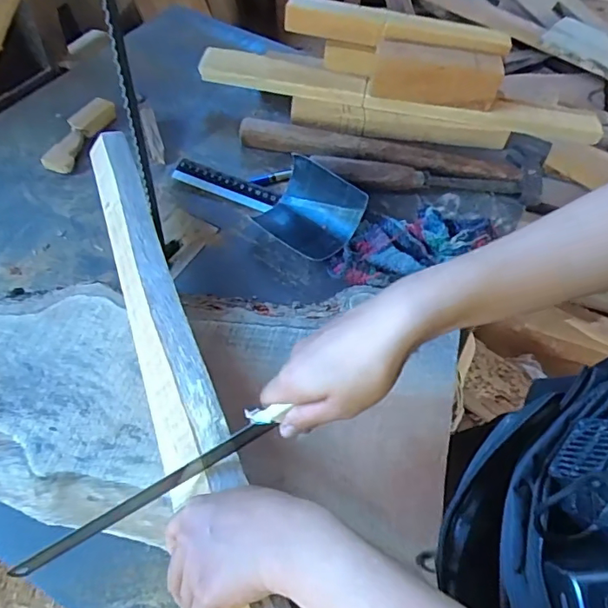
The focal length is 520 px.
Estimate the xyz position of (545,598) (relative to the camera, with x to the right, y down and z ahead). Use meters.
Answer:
(0.112, 0.136, 0.239)

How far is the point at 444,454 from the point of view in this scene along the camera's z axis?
0.431 meters

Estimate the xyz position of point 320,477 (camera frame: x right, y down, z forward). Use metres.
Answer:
(0.014, 0.138, 0.413)

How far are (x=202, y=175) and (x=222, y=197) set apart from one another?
4.2 cm

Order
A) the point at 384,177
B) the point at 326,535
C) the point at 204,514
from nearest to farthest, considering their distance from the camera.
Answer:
the point at 326,535
the point at 204,514
the point at 384,177

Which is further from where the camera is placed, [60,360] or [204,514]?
[60,360]

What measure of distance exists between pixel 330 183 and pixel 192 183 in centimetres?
17.2

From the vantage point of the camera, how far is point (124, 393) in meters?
0.437

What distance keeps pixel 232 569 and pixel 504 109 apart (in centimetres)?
63.1

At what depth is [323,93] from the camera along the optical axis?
68.7cm

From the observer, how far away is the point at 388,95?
0.677 m

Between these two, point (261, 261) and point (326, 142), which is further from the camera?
point (326, 142)

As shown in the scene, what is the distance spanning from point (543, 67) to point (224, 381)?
174.7cm

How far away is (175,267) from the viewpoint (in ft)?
1.821

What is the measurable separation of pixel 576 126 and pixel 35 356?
2.233 ft

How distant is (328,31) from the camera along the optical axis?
0.667 meters

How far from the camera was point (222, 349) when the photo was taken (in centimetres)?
46.5

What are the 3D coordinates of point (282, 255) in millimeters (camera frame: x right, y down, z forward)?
(-23, -52, 563)

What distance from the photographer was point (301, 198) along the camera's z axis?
591 mm

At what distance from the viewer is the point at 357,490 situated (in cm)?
40.9

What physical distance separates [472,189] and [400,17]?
243 mm

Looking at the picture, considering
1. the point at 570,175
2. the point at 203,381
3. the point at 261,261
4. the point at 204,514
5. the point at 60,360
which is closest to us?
the point at 204,514

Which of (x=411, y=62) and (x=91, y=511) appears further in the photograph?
(x=411, y=62)
